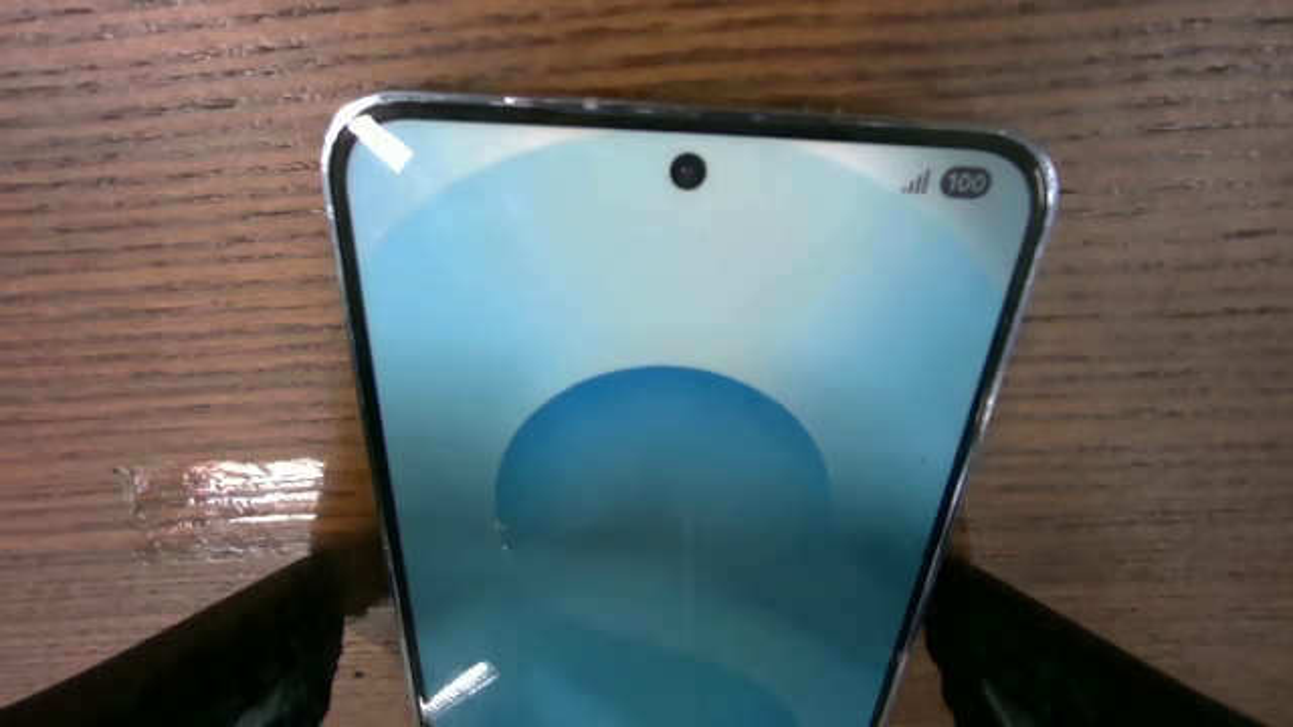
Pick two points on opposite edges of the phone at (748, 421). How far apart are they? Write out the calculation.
Physical size ~ 7.3 cm
Edge pixels: (362, 406), (980, 431)
Size in pixels = sqrt((980 - 362)**2 + (431 - 406)**2) = 619 px
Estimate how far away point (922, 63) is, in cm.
6.7
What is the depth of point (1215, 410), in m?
0.085
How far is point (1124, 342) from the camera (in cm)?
8.1
